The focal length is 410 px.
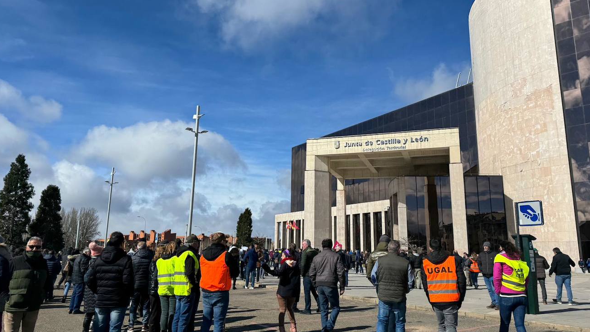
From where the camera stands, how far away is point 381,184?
57.0m

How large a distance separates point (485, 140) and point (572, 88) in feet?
30.1

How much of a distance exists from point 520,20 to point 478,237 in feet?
61.8

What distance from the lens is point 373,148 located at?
3213cm

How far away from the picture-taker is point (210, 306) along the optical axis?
250 inches

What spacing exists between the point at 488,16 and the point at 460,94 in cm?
905

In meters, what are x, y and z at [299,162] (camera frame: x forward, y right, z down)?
(70.38, 0.75, -0.62)

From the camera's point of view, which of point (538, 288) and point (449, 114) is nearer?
point (538, 288)

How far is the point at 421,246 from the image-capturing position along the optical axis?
3411cm

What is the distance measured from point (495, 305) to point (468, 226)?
945 inches

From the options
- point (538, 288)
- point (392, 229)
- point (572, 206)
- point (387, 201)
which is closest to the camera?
point (538, 288)

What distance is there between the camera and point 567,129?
3148 cm

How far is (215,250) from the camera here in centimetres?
656

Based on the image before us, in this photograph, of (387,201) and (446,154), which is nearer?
(446,154)

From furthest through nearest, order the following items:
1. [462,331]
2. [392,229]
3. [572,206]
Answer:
[392,229]
[572,206]
[462,331]

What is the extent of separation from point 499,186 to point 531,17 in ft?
47.1

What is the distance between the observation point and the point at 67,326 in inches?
354

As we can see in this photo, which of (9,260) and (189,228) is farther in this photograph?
(189,228)

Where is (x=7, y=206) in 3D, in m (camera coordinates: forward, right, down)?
(43.91, -30.90, 4.30)

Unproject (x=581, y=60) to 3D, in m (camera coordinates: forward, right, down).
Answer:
(31.44, 21.83, -8.02)

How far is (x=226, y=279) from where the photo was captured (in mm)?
6366

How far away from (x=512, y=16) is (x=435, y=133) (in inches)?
562

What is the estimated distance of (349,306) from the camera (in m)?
12.6
